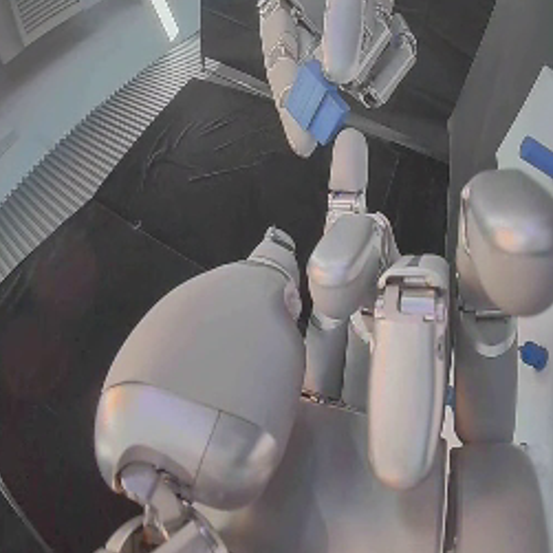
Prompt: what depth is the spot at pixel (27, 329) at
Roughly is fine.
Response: Its depth is about 84 cm.

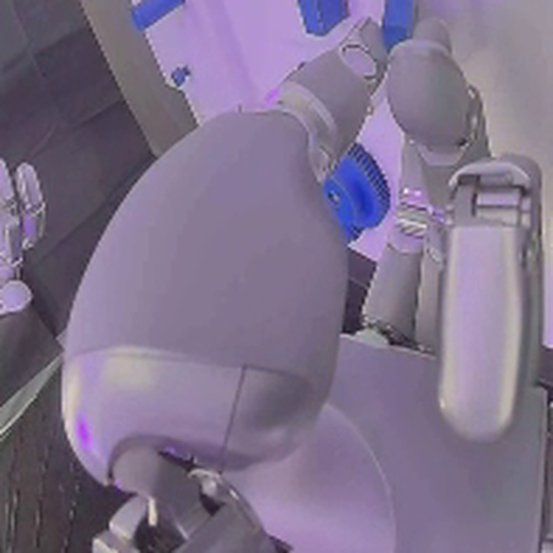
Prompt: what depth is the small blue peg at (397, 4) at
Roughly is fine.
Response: Its depth is about 11 cm.

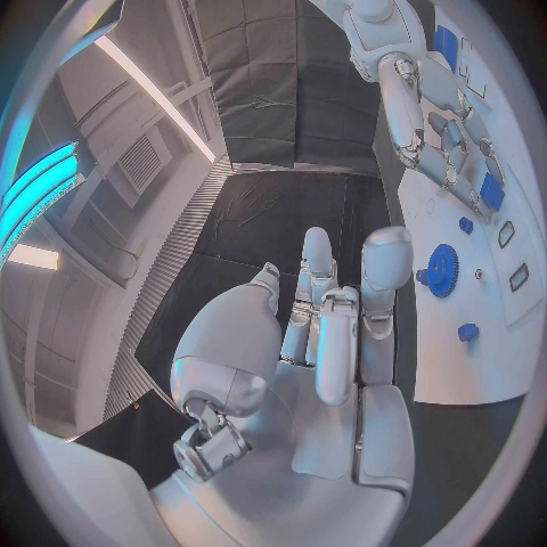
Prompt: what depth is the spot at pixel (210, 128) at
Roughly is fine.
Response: Its depth is about 253 cm.

